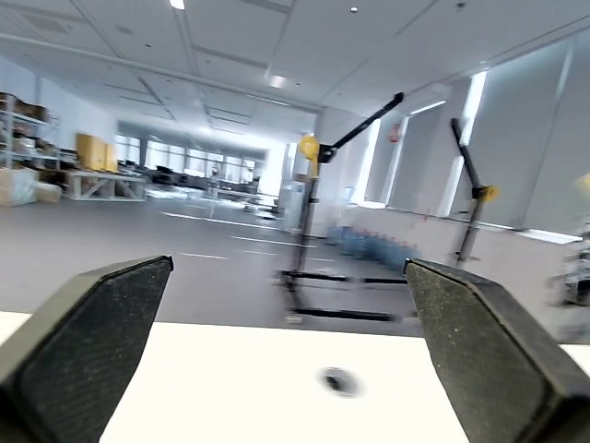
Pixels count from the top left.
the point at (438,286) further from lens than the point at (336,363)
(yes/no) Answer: no
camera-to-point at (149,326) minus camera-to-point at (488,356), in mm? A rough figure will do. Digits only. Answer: 27
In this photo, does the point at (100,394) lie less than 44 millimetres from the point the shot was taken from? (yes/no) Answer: no
